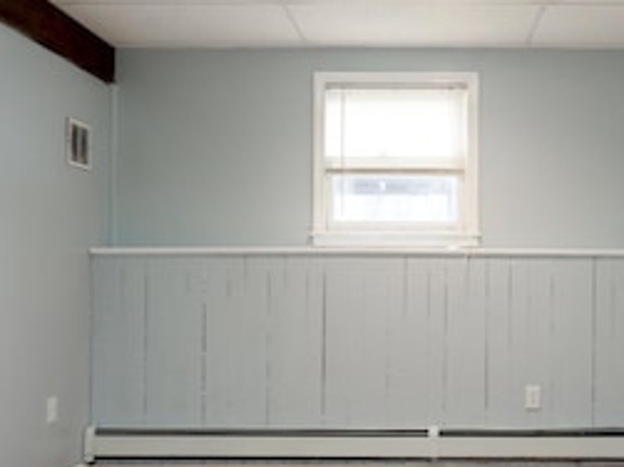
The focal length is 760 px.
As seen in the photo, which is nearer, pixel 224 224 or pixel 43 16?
pixel 43 16

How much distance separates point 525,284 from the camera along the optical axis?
4.04m

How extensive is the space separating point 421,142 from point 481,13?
0.87 metres

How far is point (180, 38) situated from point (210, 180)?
772 millimetres

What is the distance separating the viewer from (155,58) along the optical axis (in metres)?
4.45

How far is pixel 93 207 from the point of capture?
4.22 meters

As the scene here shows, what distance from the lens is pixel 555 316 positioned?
400 cm

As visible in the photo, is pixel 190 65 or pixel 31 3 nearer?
pixel 31 3

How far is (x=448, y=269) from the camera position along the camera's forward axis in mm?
4082

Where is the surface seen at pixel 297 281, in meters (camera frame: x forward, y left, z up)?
(4.17, 0.07, -0.27)

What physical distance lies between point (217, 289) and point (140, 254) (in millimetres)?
456

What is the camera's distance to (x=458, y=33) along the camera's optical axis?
3.95 meters

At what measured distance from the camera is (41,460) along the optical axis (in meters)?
3.66

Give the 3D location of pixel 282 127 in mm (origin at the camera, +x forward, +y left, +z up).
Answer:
(4343, 152, 584)

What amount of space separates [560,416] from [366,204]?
157 cm

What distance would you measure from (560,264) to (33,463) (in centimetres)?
279

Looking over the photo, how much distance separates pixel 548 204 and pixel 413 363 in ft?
3.78

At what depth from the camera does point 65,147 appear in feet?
12.8

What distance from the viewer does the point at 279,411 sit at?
13.5ft

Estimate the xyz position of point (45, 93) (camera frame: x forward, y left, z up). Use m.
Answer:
(3.72, 1.22, 0.64)
